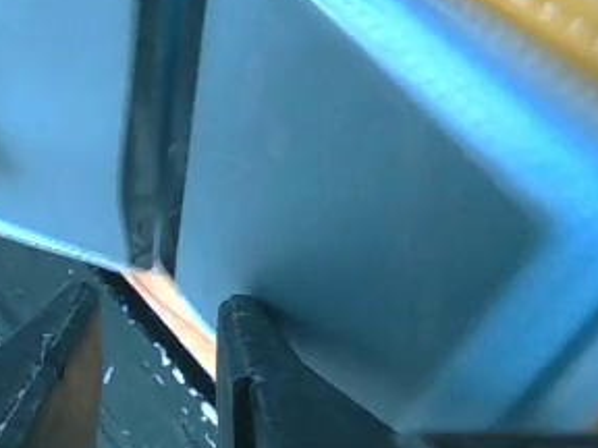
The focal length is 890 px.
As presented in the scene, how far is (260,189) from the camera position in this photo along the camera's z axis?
0.131m

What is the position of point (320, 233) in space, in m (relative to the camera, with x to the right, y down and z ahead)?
(0.003, 0.001, 0.121)

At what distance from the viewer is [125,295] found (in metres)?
0.320

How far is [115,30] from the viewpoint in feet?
0.426

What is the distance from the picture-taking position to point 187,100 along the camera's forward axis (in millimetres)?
138

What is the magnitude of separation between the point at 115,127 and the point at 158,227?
2.2 cm

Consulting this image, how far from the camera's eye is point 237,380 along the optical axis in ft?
0.330

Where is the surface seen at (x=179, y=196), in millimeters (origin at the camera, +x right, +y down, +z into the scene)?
(-21, -5, 151)

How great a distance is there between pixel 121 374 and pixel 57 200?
179 millimetres

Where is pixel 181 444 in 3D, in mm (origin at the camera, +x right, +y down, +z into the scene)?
(-42, 77, 311)

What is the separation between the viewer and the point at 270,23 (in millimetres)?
116

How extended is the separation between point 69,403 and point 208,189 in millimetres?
42

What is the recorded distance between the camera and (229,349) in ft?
0.380

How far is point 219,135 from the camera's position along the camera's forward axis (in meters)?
0.134

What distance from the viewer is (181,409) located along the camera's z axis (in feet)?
1.015
